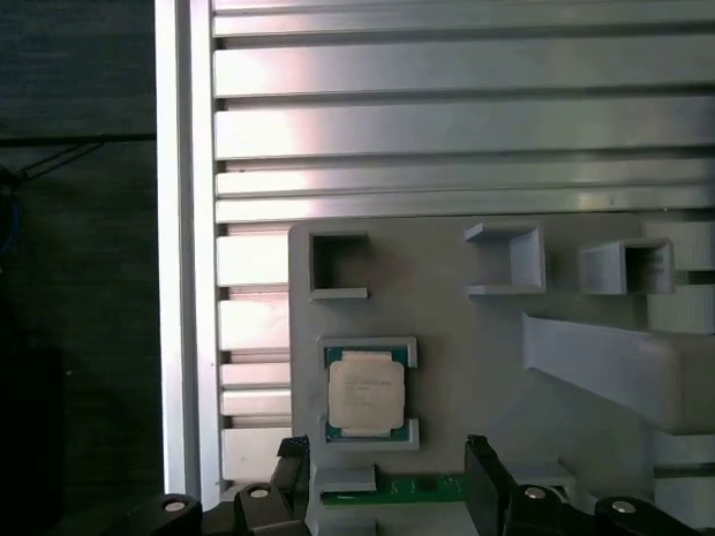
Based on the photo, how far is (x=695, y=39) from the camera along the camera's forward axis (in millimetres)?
289

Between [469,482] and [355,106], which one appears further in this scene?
[355,106]

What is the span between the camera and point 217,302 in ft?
0.944

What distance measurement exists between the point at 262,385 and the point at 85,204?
43.35 inches

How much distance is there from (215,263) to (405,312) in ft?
0.403

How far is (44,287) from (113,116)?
0.467 m

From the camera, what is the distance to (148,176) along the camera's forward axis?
115.8cm

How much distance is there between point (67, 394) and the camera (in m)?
1.121

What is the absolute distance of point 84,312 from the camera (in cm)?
113.6

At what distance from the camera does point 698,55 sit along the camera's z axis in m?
0.289

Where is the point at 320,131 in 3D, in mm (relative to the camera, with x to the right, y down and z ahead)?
(-24, -86, 290)

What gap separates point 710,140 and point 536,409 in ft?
0.665

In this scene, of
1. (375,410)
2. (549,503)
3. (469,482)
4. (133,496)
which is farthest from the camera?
(133,496)

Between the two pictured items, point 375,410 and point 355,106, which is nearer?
point 375,410

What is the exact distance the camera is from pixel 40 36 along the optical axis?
118.8 cm

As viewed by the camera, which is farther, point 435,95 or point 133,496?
point 133,496

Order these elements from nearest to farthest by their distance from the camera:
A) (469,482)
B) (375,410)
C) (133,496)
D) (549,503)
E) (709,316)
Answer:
(549,503) → (469,482) → (375,410) → (709,316) → (133,496)

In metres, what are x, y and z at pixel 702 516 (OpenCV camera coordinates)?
(0.212, 0.153, 0.275)

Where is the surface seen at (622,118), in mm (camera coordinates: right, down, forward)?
(168, -95, 288)

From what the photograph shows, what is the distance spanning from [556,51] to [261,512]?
1.013ft

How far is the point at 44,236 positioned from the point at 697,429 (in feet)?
4.461

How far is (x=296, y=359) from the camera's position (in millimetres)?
277

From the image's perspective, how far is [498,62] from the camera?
0.954 ft
